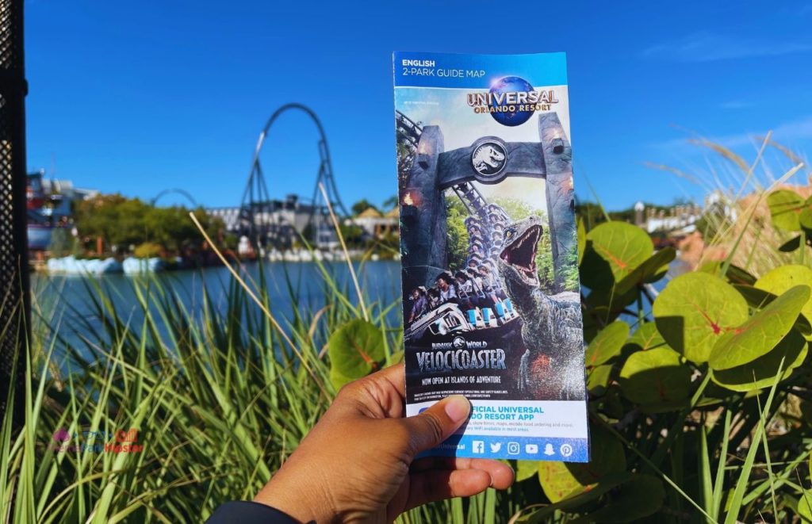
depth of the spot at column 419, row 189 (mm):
1009
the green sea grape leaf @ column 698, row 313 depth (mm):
1062
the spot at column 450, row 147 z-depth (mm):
1006
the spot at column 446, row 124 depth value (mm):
1008
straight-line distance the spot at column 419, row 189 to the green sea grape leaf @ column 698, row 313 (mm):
488
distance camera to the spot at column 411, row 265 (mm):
1002
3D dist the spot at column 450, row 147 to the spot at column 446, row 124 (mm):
36
